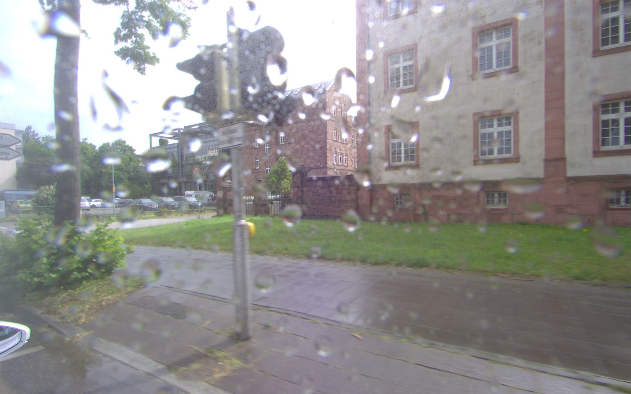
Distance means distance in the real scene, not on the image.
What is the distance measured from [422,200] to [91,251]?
483 inches

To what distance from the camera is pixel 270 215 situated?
18690 millimetres

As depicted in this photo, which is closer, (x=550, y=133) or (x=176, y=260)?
(x=176, y=260)

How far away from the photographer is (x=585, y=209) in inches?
444

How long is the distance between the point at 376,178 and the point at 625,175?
28.8 feet

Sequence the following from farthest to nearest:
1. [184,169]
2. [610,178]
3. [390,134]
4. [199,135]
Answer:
[184,169]
[390,134]
[610,178]
[199,135]

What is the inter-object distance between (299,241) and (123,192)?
242 feet

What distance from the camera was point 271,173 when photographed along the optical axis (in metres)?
48.7

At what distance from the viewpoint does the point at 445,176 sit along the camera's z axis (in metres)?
13.7

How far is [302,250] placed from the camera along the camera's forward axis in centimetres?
745

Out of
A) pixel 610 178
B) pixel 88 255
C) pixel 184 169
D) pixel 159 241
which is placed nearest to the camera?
pixel 88 255

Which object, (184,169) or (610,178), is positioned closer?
(610,178)

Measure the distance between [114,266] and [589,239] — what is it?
31.8 ft

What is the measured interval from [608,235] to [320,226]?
8.20 m

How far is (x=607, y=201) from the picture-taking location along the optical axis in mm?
10977

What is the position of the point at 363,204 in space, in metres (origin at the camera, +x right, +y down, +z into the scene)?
(2.34, 0.04, 15.73)

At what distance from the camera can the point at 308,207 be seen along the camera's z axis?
56.4ft

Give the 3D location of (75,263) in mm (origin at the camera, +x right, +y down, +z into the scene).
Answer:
(-3663, 889, 4911)

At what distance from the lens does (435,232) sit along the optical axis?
9.54 meters

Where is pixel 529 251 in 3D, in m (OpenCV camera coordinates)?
(4.18, 0.91, 6.30)

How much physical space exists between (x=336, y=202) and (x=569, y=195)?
30.6 feet

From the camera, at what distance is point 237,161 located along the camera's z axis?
63694 mm

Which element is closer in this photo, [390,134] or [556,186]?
[556,186]
